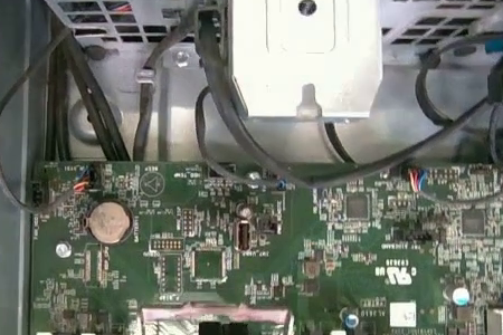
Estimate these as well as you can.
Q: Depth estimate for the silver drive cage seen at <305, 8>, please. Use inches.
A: roughly 5.7 inches
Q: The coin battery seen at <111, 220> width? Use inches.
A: roughly 0.8 inches
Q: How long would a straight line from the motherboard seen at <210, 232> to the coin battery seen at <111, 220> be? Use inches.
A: roughly 1.9 inches
